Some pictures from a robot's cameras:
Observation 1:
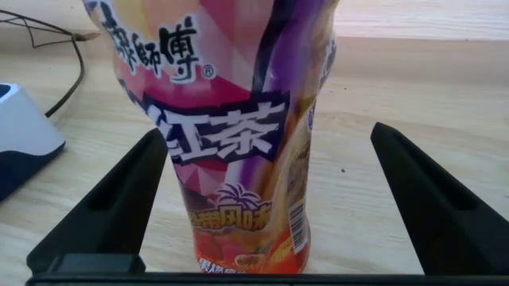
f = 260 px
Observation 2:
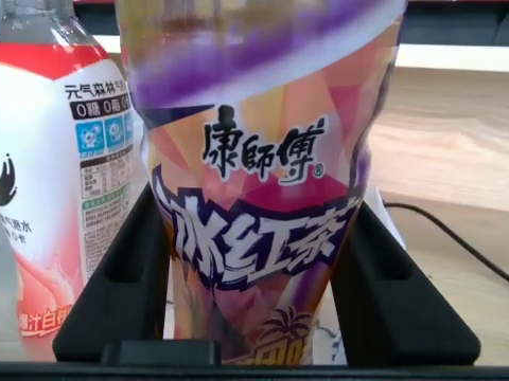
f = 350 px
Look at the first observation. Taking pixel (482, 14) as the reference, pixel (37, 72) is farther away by 0.069 metres.
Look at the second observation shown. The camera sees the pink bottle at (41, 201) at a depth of 0.133 metres.
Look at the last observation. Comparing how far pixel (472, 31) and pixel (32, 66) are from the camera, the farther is pixel (472, 31).
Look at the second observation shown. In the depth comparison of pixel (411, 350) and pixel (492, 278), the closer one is pixel (411, 350).
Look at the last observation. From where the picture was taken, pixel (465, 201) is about 0.452 metres away.
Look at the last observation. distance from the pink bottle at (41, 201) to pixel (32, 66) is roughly 0.052 metres
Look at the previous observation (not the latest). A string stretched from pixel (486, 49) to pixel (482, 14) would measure 0.046 metres.
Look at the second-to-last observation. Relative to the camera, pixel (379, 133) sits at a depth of 0.117 metres.
